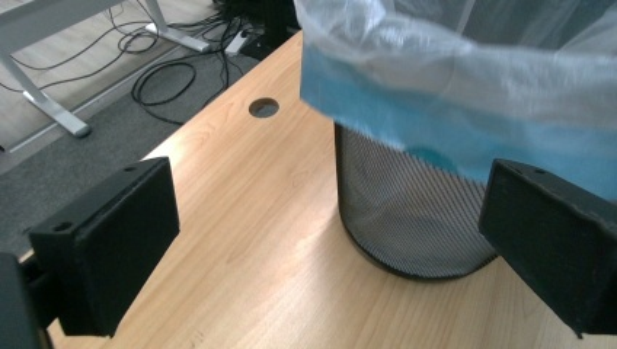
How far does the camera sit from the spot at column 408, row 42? Approximately 0.122 metres.
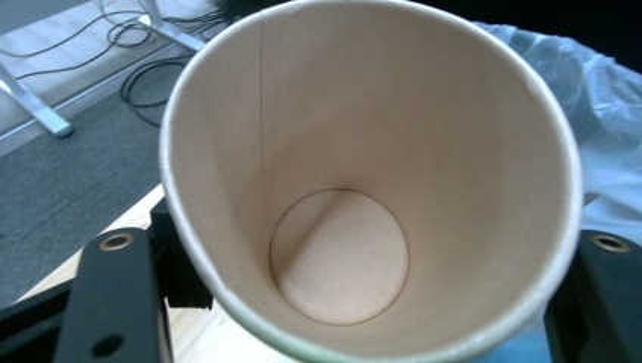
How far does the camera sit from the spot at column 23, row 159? Approximately 1.309 metres.
